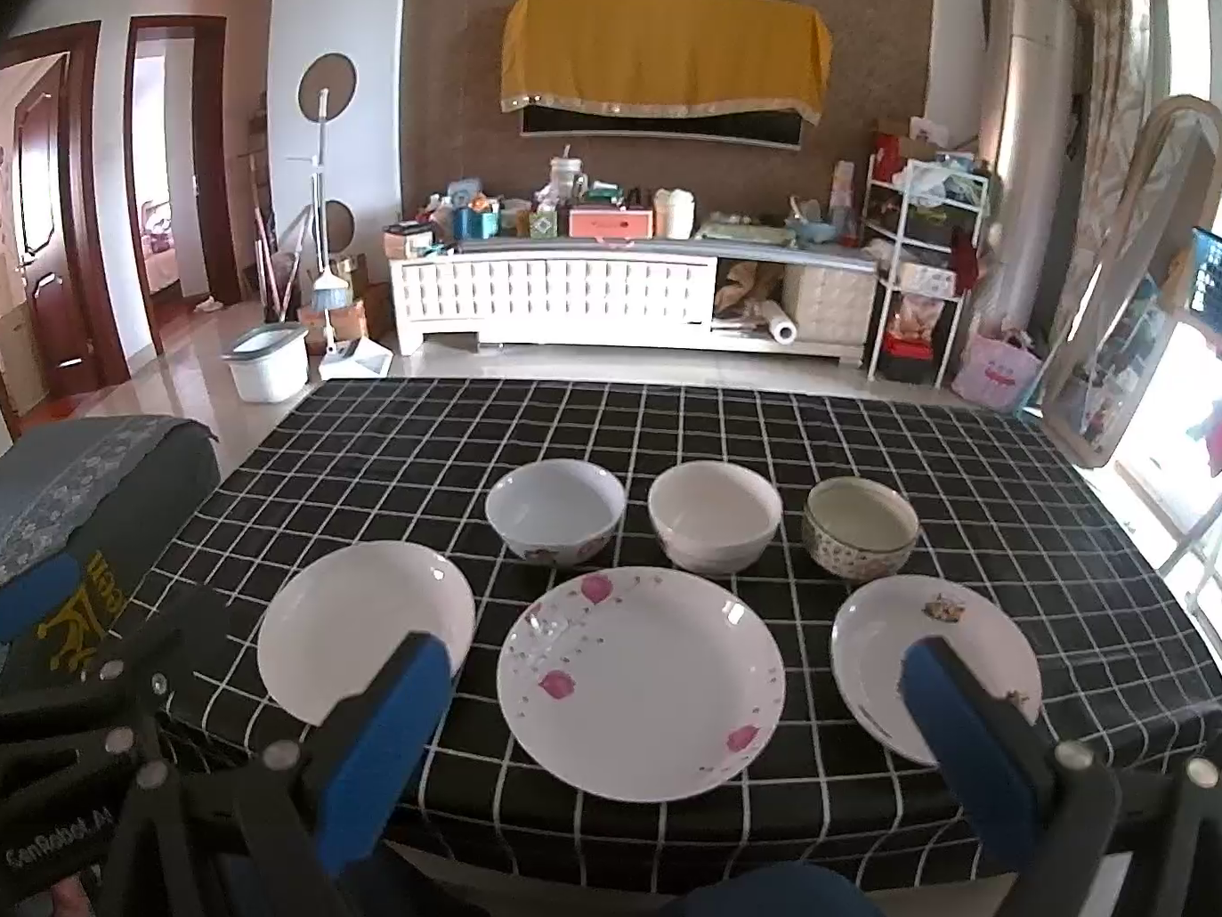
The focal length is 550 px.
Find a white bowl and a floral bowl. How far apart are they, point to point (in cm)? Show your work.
White bowl: at (715, 516), depth ≈ 39.9 cm
Floral bowl: at (554, 512), depth ≈ 39.9 cm
Difference across the image ≈ 11.8 cm
Depth difference = 39.9 − 39.9 = 0.0 cm
Total distance = √(difference across the image² + depth difference²) = √(11.8² + 0.0²) = 11.8 cm
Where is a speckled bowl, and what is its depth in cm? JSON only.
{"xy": [861, 528], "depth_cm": 39.0}
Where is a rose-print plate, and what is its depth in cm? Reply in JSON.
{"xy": [642, 684], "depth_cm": 30.4}
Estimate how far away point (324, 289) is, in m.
1.297
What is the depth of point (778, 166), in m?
1.509
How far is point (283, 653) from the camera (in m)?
0.267
